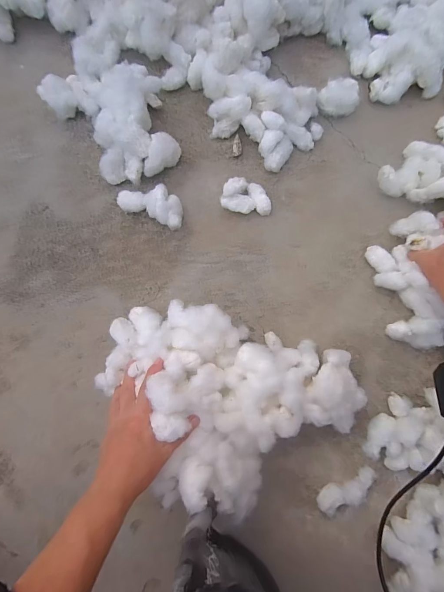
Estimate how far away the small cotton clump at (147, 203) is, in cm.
50.1
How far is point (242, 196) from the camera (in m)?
0.487
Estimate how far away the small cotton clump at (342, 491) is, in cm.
46.5
